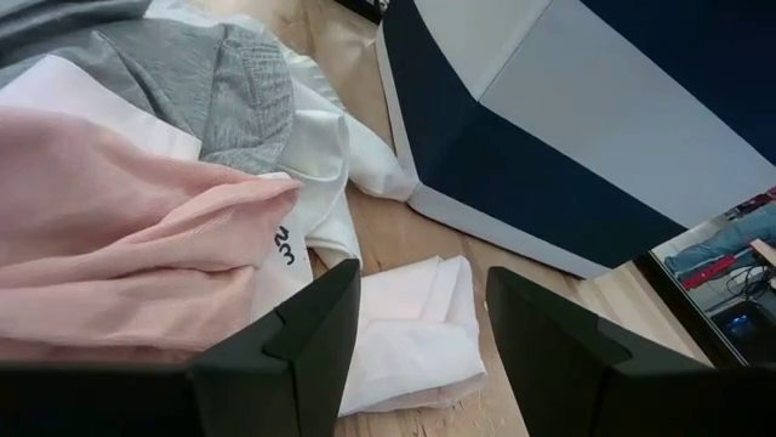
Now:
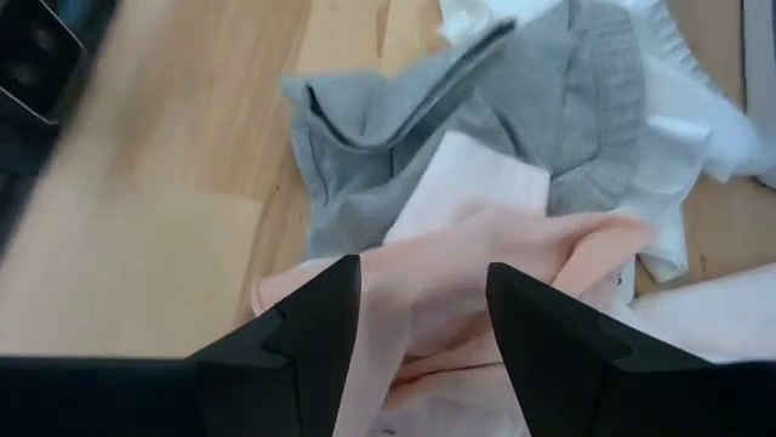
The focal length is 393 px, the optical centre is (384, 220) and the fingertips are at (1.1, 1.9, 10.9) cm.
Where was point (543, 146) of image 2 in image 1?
[194, 120]
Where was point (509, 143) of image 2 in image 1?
[146, 101]
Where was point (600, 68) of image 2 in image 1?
[254, 73]
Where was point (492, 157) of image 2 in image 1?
[116, 99]
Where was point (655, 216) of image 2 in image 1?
[319, 203]
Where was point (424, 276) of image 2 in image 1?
out of view
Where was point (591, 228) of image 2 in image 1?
[238, 179]
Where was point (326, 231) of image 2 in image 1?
out of view
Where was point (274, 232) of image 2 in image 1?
out of view
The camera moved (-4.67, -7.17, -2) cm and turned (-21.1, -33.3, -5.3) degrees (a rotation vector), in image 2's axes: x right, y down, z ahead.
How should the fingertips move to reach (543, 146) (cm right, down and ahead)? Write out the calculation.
In image 1: (194, 120)
Lens distortion: small
Corrected for the turn = (194, 120) rotated by (21.1, 33.3, 5.3) degrees = (445, -51)
Shift in y = -51 - 146 = -197 px
Pixels from centre = -51 - 220 = -271 px
Depth = (focal length * move down - pixels from centre * move ahead) / shift = (393 * (-7.17) - (-271) * (-2)) / (-197) = (-2817.81 - 542) / (-197) = -3359.81 / (-197) = 17.1 cm
Right of the camera = (x - centre x) * depth / focal length = (543 - 384) * 17.1 / 393 = 6.9 cm
Down from the camera = (y - centre y) * depth / focal length = (146 - 220) * 17.1 / 393 = -3.2 cm
From the fingertips = (right, down, depth) - fingertips = (6.9, -3.2, 17.1) - (1.1, 1.9, 10.9) = (5.8, -5.1, 6.2) cm
Between the fingers? no
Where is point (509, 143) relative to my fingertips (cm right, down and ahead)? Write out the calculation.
In image 1: (146, 101)
Lens distortion: small
Corrected for the turn = (146, 101) rotated by (21.1, 33.3, 5.3) degrees = (401, -65)
Shift in y = -65 - 143 = -208 px
Pixels from centre = -65 - 220 = -285 px
Depth = (focal length * move down - pixels from centre * move ahead) / shift = (393 * (-7.17) - (-285) * (-2)) / (-208) = (-2817.81 - 570) / (-208) = -3387.81 / (-208) = 16.3 cm
Right of the camera = (x - centre x) * depth / focal length = (509 - 384) * 16.3 / 393 = 5.2 cm
Down from the camera = (y - centre y) * depth / focal length = (143 - 220) * 16.3 / 393 = -3.2 cm
From the fingertips = (right, down, depth) - fingertips = (5.2, -3.2, 16.3) - (1.1, 1.9, 10.9) = (4.1, -5.1, 5.4) cm
Between the fingers? no
